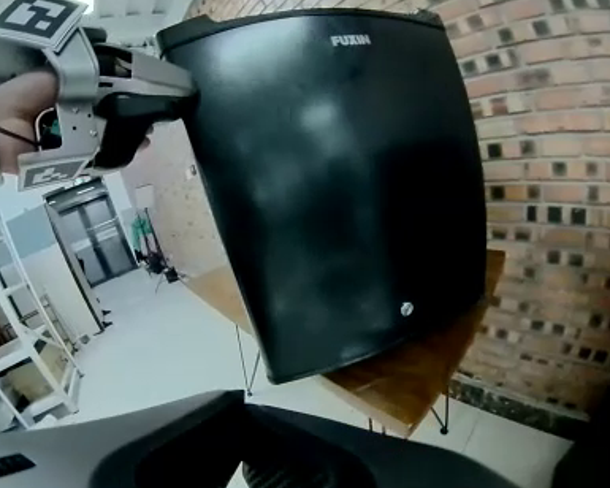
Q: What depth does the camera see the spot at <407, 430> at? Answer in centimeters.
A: 23.0
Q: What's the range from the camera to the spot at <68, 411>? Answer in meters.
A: 0.940
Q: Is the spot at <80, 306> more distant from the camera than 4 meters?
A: No.
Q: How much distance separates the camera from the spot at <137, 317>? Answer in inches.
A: 99.5
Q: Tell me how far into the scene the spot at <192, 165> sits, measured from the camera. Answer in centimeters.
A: 203.1
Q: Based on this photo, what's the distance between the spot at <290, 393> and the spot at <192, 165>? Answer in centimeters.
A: 203.0
